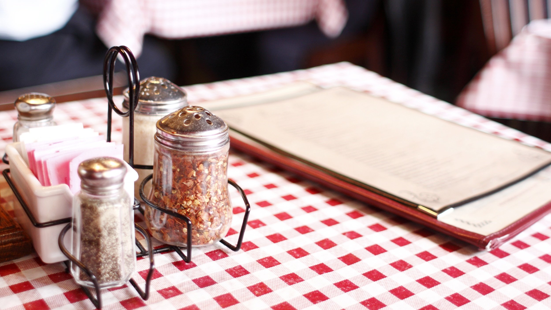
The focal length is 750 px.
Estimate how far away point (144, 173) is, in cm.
77.9
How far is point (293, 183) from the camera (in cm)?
88.4
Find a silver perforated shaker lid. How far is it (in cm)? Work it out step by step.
Location: (192, 130)
Opposite edges: (157, 128), (227, 131)
Apparent size = √((227 - 157)² + (131 - 128)²) = 70 px
Actual size ≈ 6.3 cm
Distance from the camera = focal length · actual size / apparent size = 750 · 6.3 / 70 = 67.5 cm
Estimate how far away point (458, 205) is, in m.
0.797
